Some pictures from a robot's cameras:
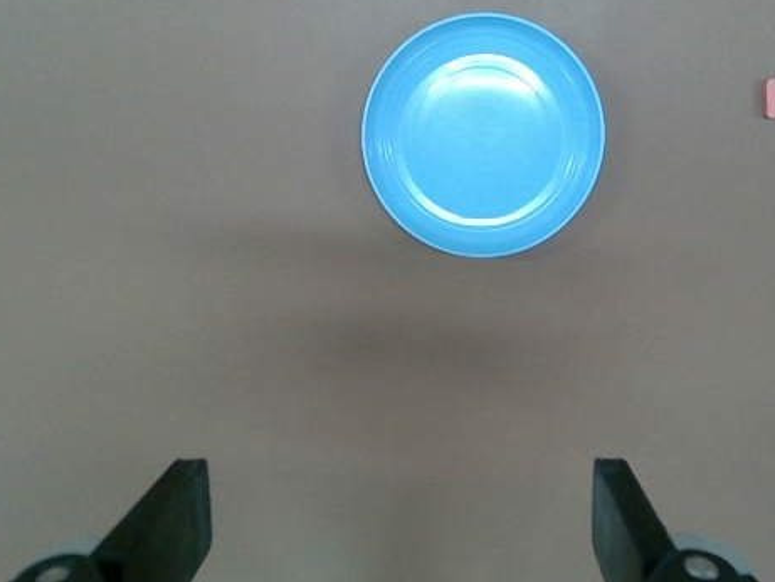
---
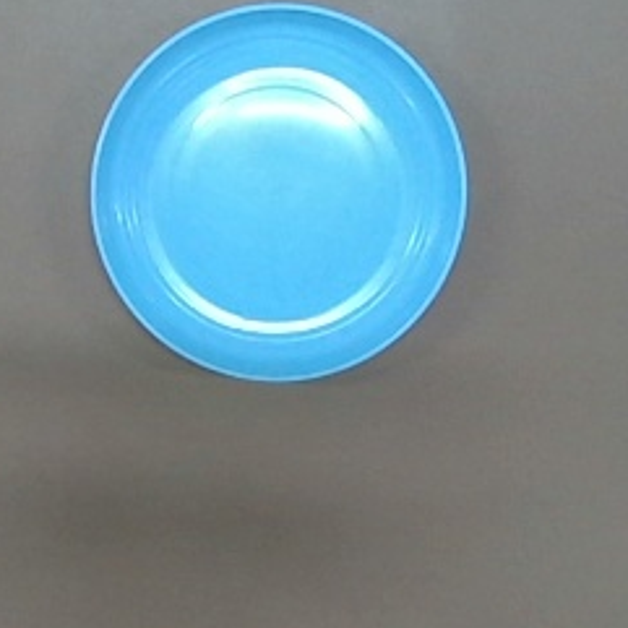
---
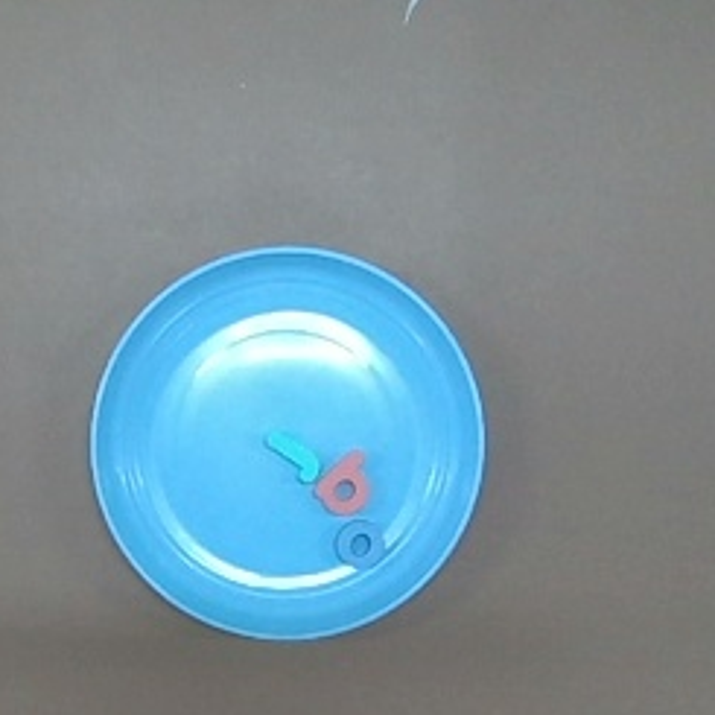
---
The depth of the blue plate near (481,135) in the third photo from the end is 55 centimetres.
